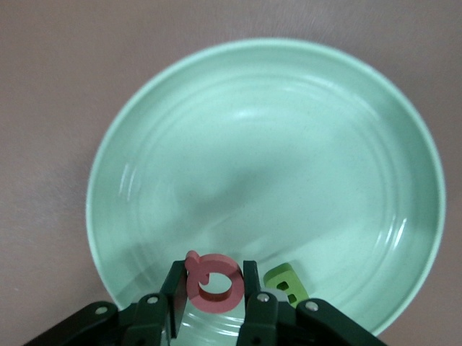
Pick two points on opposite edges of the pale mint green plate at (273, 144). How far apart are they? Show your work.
Actual size: about 18.7 cm
Edge pixels: (93, 162), (444, 199)
Size in the image = sqrt((444 - 93)^2 + (199 - 162)^2) = 353 px
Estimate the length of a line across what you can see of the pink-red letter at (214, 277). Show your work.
Actual size: about 3.3 cm
Edge pixels: (214, 254), (214, 313)
Size in the image = 313 - 254 = 59 px
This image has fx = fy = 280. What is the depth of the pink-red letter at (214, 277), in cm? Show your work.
Distance = focal length * actual size / size in the image = 280 * 3.3 / 59 = 15.7 cm
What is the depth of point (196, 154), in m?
0.17
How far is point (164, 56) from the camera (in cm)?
15.8
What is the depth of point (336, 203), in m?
0.17
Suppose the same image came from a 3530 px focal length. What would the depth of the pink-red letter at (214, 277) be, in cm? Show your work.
Distance = focal length * actual size / size in the image = 3530 * 3.3 / 59 = 197.4 cm
